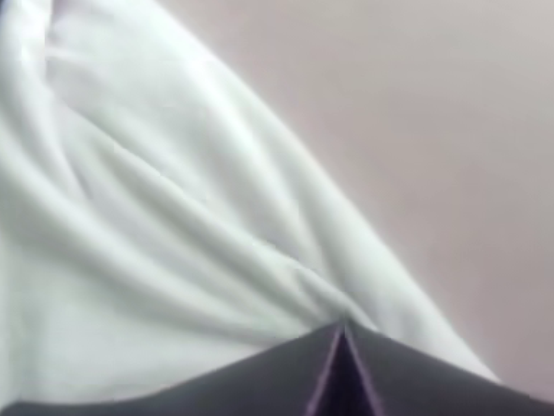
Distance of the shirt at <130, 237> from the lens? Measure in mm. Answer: About 126 mm.
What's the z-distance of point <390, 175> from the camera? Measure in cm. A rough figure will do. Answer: About 12 cm.
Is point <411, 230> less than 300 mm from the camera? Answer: Yep.
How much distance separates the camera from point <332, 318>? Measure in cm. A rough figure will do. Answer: About 11 cm.
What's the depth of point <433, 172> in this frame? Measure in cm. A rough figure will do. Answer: About 12 cm.
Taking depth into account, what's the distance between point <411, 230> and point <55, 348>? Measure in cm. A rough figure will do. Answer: About 10 cm.
